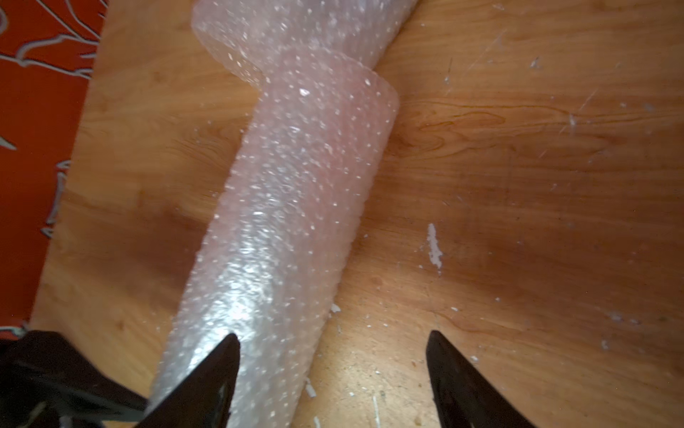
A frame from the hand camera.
how far do the fingers have to go forward to get to the bubble wrap roll at [271, 256]
Measure in meters. Roughly is fine. Number only.
Answer:
0.05
In gripper terms, how much left/right and up/down until the tool tip points at the bubble wrap roll at [271, 256], in meters? Roughly is fine. Number only. Use signs: + is right and down.
Answer:
[-0.04, 0.00]
